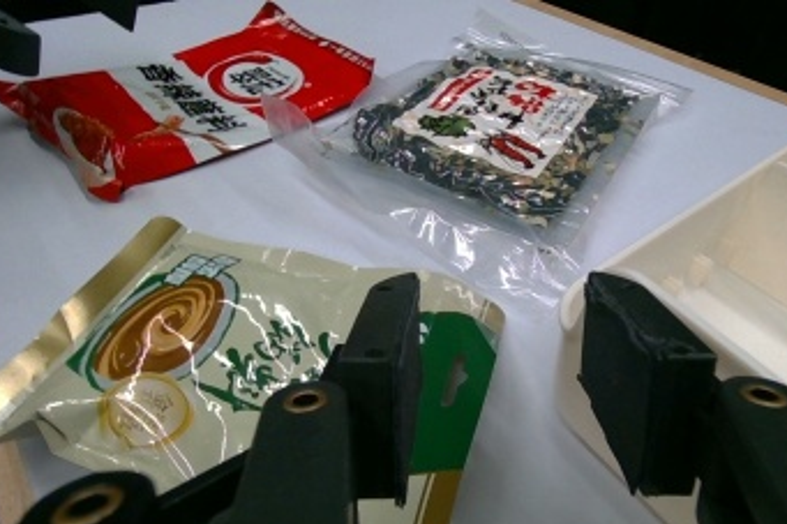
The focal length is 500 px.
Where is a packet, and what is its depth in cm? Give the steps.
Location: (144, 121)
Edges: (47, 140), (361, 55)
Span in pixels = √((361 − 47)² + (140 − 55)²) = 325 px
Real span ≈ 21.5 cm
Depth = focal length × real span / span in pixels = 500 × 21.5 / 325 = 33.1 cm
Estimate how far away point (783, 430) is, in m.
0.060
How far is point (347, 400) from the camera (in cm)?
7.1
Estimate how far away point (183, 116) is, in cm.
33.0
